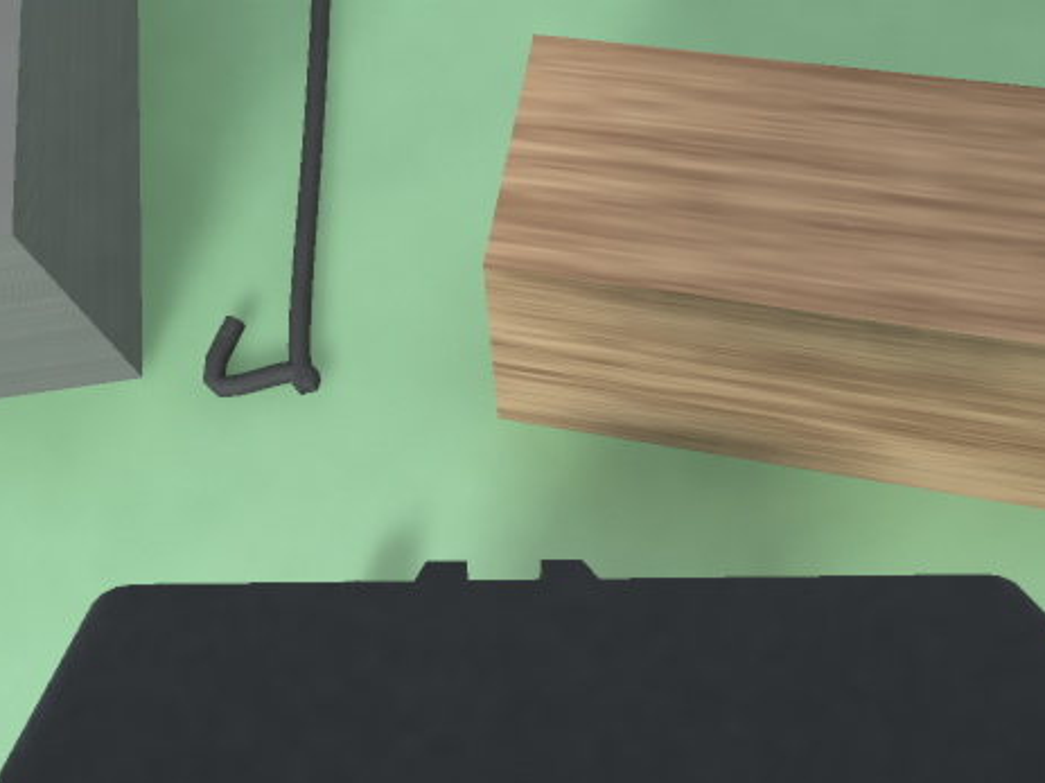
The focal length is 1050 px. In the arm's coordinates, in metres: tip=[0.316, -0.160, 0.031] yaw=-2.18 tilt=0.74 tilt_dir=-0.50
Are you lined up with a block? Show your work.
Block: at (829, 271)
Where the gripper would land if lowered straight down: (516, 667)
Offset right in the image ≈ 0.054 m
Offset up in the image ≈ 0.052 m
Image right, in the arm's axes = (cos(yaw), sin(yaw)) = (cos(-2.18), sin(-2.18)) = (-0.572, -0.820)
Image up, in the arm's axes = (-sin(yaw), cos(yaw)) = (0.820, -0.572)
Move = offset right × image right + offset up × image up = 0.054 × (-0.572, -0.820) + 0.052 × (0.820, -0.572) = (0.012, -0.074) m
Target = tip + move = (0.316, -0.160) + (0.012, -0.074) = (0.328, -0.234) m
Distance to move = √(0.012² + (-0.074)²) = 0.075 m
Lined up (within 0.02 m)? 0.075 ≥ 0.02, so no
